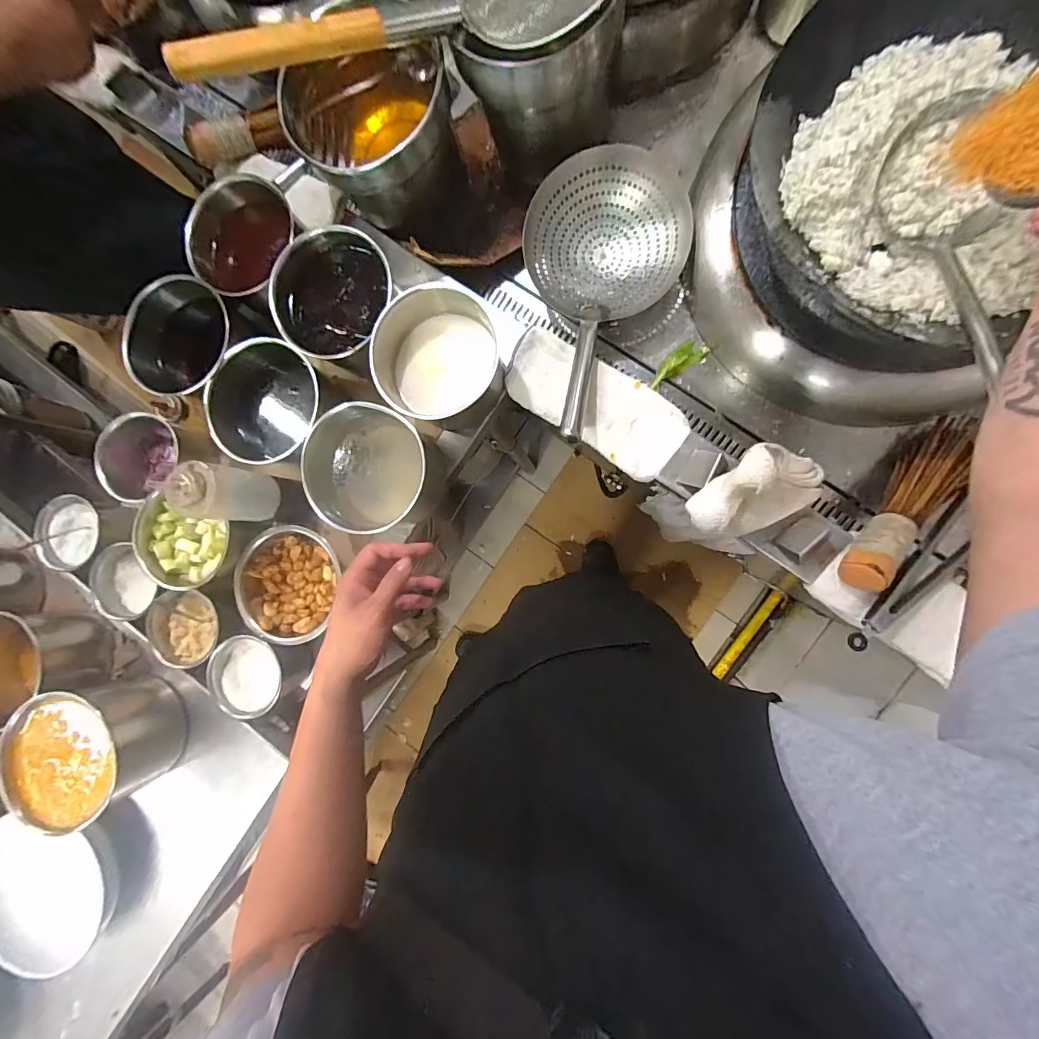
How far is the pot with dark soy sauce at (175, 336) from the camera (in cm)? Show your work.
Opposite edges: (173, 275), (173, 398)
Real span ≈ 18.6 cm
Span in the image = 398 − 275 = 123 px
Focal length ≈ 440 px
Depth = focal length × real span ÷ span in the image = 440 × 18.6 ÷ 123 = 66.5 cm
